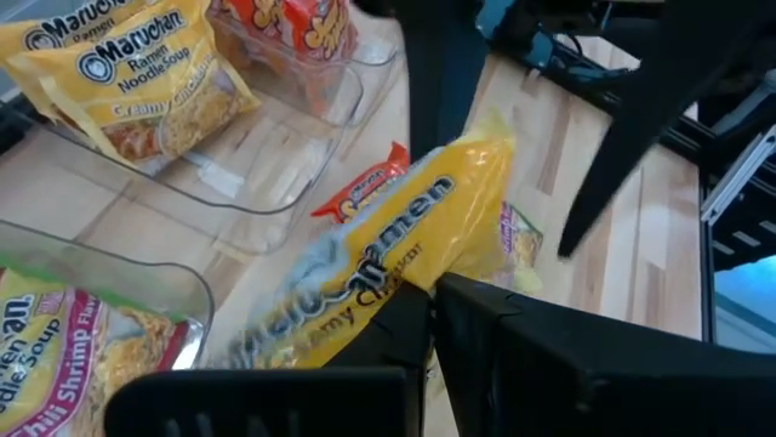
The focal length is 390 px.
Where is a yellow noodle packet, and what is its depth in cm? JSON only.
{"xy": [143, 85], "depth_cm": 31.3}
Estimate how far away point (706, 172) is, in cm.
62.7
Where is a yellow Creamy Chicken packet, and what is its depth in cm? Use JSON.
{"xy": [405, 238], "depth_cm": 10.3}
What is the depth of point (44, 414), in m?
0.219
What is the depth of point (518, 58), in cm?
60.1
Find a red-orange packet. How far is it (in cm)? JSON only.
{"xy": [372, 181], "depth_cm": 38.5}
